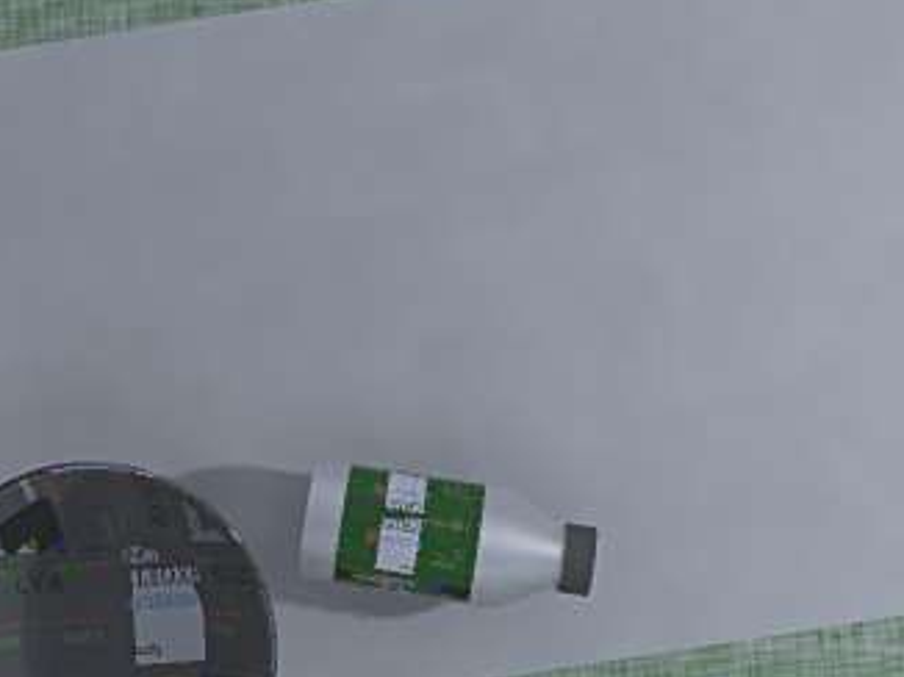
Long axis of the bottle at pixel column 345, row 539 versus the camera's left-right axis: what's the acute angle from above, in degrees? 8°
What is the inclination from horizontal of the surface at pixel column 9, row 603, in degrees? 50°
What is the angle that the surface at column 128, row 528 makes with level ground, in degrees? 51°
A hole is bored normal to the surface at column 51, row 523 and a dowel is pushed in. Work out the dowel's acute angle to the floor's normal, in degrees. 54°
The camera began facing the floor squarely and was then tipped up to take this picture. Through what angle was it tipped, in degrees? 4°
